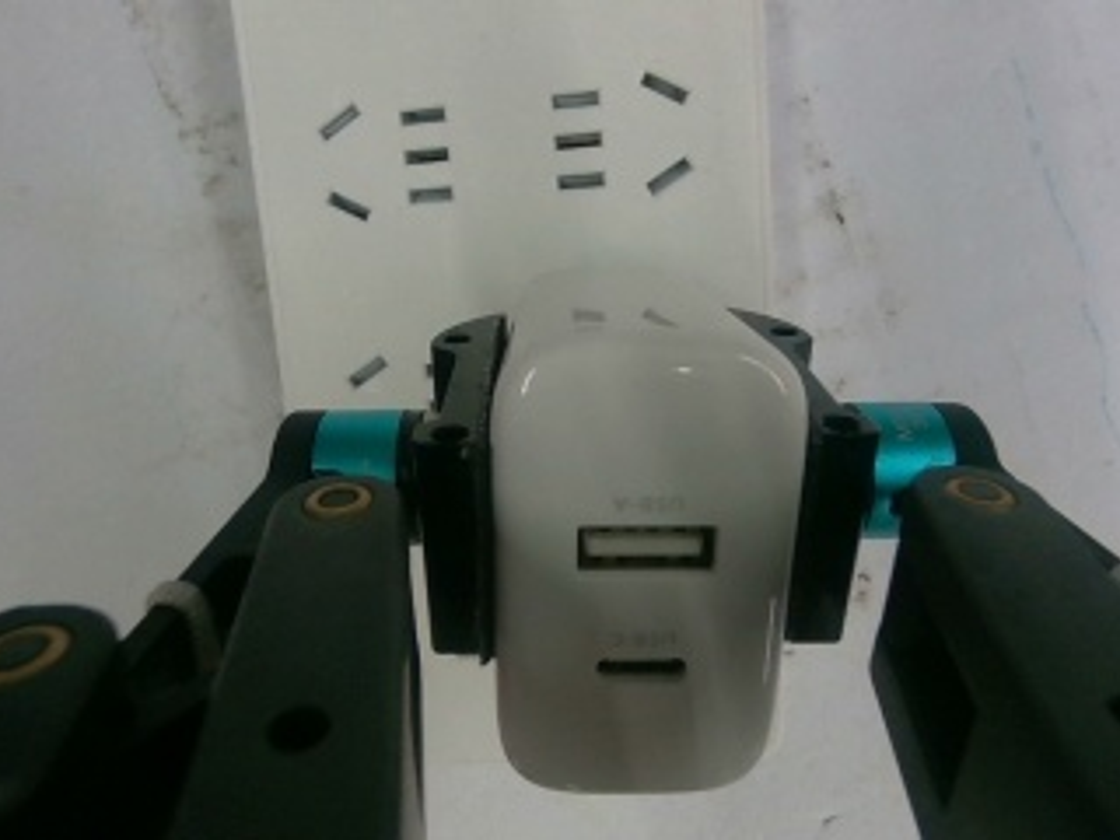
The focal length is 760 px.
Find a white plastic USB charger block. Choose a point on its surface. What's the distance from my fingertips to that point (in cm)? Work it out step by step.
Where the fingertips would meet: pixel (612, 463), depth: about 11.2 cm
White plastic USB charger block: pixel (635, 540), depth: about 8.4 cm
Forward = object depth - fingertip depth = 8.4 - 11.2 = -2.8 cm
Right of the fingertips: about 0.0 cm
Down from the fingertips: about 0.7 cm
Straight-line distance = sqrt(forward^2 + right^2 + down^2) = sqrt((-2.8)^2 + 0.0^2 + 0.7^2) = 2.9 cm
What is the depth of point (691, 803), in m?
0.173
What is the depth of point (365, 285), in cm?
13.1
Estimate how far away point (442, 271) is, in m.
0.129
